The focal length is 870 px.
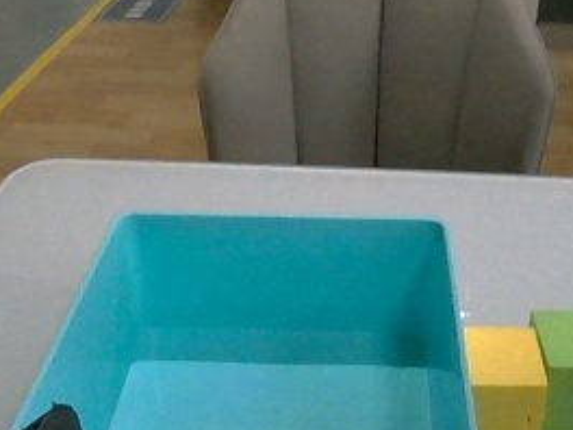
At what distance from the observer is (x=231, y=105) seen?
1.010 m

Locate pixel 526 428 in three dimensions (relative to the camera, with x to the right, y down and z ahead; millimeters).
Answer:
(155, 138, 543)

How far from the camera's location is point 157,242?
643 mm

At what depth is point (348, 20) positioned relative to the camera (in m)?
1.008

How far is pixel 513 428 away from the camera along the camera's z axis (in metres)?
0.543

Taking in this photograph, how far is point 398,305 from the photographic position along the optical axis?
0.651 m

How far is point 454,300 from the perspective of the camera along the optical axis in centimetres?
52.5

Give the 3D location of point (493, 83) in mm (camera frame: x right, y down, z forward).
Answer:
(238, -150, 988)

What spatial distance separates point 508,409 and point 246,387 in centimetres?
19.2

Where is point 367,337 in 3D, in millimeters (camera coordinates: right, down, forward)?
(63, 95, 664)

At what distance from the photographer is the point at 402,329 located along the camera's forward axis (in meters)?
0.661

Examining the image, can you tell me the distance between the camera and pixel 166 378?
0.637 metres

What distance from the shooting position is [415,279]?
0.636 m
